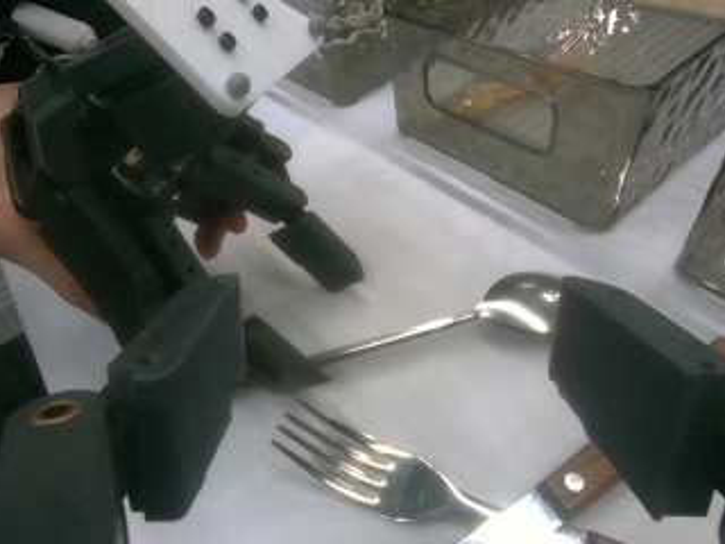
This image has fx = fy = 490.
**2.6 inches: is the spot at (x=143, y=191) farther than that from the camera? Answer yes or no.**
Yes

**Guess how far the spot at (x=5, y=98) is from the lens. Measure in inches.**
7.0 inches

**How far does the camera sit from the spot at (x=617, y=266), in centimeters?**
22.9 centimeters

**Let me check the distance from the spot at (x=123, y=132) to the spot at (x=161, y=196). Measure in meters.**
0.024 meters

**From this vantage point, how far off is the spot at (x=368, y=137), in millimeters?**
326 millimeters

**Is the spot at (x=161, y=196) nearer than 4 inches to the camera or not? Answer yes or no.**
No

